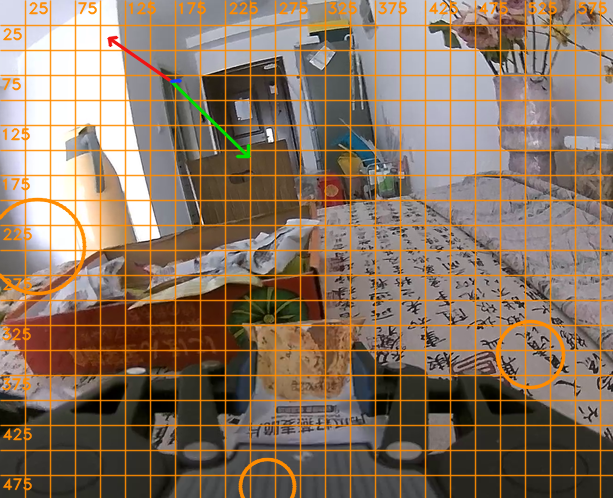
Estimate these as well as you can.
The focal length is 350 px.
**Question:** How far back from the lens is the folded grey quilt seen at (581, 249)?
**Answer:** 30 cm.

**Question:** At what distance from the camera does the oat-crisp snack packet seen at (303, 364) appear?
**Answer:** 13 cm.

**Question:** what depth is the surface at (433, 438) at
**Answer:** 15 cm.

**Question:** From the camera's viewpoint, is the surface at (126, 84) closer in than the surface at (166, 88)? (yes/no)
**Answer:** Yes.

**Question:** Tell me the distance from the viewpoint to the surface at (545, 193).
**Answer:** 47 cm.

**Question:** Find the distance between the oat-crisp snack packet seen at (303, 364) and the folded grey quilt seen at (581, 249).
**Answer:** 36 cm.

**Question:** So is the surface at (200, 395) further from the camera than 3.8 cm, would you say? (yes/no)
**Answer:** Yes.

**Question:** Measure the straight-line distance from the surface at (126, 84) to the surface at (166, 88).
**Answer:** 101 cm.

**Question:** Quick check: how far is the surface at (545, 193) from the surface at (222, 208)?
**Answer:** 107 cm.

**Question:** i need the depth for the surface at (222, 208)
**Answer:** 126 cm.

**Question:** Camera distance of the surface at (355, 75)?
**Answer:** 283 cm.

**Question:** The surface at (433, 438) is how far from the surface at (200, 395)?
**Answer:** 13 cm.

